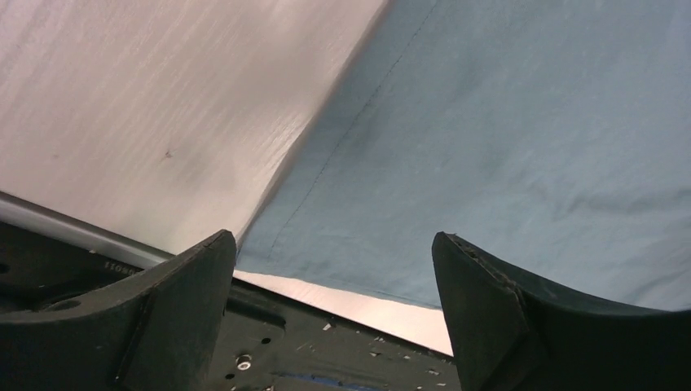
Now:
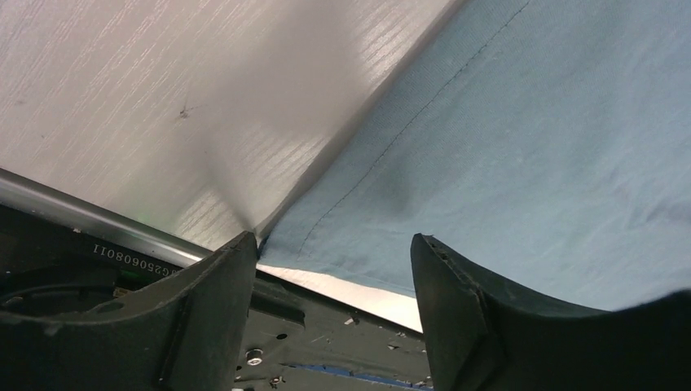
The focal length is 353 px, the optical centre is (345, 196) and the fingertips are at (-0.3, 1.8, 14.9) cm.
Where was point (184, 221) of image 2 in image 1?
[175, 239]
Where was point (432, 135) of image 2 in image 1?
[358, 154]
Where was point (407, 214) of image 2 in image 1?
[353, 221]
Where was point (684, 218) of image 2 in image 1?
[606, 208]
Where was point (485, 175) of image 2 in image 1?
[411, 183]
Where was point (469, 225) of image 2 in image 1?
[412, 227]
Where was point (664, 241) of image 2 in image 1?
[602, 230]
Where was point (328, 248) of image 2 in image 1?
[293, 255]
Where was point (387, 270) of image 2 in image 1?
[349, 272]
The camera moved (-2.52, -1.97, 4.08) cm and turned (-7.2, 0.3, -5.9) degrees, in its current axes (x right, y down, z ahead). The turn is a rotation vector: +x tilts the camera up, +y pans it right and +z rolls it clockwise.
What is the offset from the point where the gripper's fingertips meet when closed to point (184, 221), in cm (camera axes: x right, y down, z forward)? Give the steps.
Same point in image 1: (175, 239)
Lens distortion: small
With the camera's turn undone = (175, 239) rotated by (7.2, -0.3, 5.9) degrees = (172, 177)
Shift in y = 177 - 221 = -44 px
Pixels from centre = 177 - 196 = -19 px
Depth = (focal length * move down - pixels from centre * move ahead) / shift = (353 * (-1.97) - (-19) * 4.08) / (-44) = (-695.41 - (-77.52)) / (-44) = -617.89 / (-44) = 14.0 cm
Right of the camera = (x - centre x) * depth / focal length = (184 - 345) * 14.0 / 353 = -6.4 cm
Down from the camera = (y - centre y) * depth / focal length = (221 - 196) * 14.0 / 353 = 1.0 cm
Offset = (right, down, depth) - fingertips = (-6.4, 1.0, 14.0) - (-0.3, 1.8, 14.9) = (-6.1, -0.8, -0.9) cm
Is that point where the fingertips would close? no
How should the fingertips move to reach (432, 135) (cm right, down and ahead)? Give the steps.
Same point in image 1: (358, 154)
Lens distortion: small
With the camera's turn undone = (358, 154) rotated by (7.2, -0.3, 5.9) degrees = (363, 110)
Shift in x = 363 - 432 = -69 px
Pixels from centre = 363 - 345 = 18 px
Depth = (focal length * move right - pixels from centre * move ahead) / shift = (353 * (-2.52) - 18 * 4.08) / (-69) = (-889.56 - 73.44) / (-69) = -963 / (-69) = 14.0 cm
Right of the camera = (x - centre x) * depth / focal length = (432 - 345) * 14.0 / 353 = 3.5 cm
Down from the camera = (y - centre y) * depth / focal length = (135 - 196) * 14.0 / 353 = -2.4 cm
Offset = (right, down, depth) - fingertips = (3.5, -2.4, 14.0) - (-0.3, 1.8, 14.9) = (3.8, -4.2, -0.9) cm
Is that point where the fingertips would close? no
